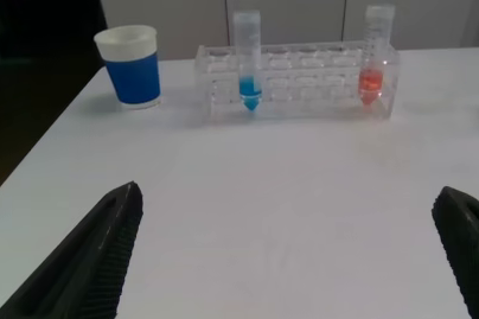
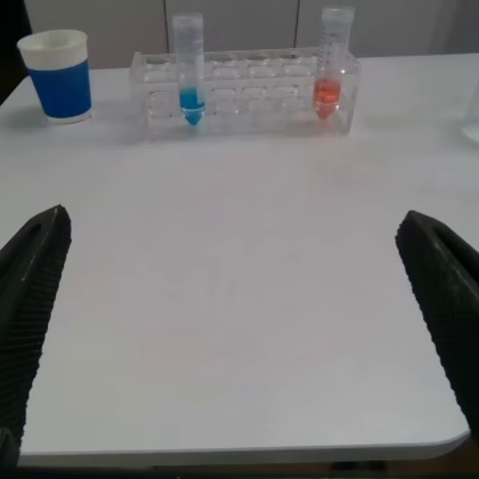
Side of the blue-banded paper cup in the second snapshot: left.
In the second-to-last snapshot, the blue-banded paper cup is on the left.
